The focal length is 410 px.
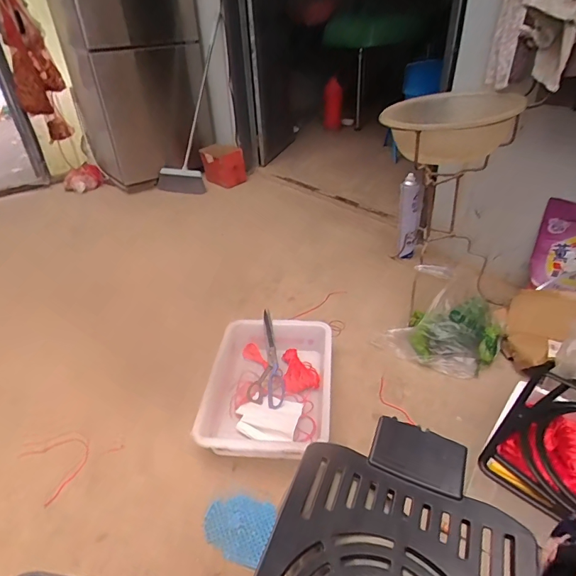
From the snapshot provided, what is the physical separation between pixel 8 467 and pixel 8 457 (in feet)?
0.110

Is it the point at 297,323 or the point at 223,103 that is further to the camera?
the point at 223,103

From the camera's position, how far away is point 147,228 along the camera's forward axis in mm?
2138

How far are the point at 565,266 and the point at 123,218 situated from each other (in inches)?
78.75

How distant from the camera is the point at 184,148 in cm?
257.8

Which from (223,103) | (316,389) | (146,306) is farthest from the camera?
(223,103)

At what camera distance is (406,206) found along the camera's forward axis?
1.503 metres

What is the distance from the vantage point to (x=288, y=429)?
3.305 feet

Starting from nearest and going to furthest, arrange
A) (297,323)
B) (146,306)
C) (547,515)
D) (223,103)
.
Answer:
(547,515), (297,323), (146,306), (223,103)

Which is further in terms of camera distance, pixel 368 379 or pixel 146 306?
pixel 146 306

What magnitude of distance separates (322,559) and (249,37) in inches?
101.40

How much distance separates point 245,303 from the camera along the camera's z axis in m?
1.459

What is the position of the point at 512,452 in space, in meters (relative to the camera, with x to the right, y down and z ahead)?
(0.435, 0.318, 0.793)

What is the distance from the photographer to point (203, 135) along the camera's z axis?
2.661 metres

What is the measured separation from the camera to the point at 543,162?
3.816 ft

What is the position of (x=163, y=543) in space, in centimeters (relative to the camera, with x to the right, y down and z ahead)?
(-24.7, 50.7, 81.3)

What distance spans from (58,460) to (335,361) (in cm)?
72.8

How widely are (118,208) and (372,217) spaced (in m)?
1.388

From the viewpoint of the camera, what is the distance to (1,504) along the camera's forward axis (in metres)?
0.879

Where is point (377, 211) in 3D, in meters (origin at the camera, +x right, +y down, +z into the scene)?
(0.431, -0.370, 1.968)

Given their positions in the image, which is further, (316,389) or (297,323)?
(297,323)

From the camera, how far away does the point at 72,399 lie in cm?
114.7

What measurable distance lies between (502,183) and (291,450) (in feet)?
3.237
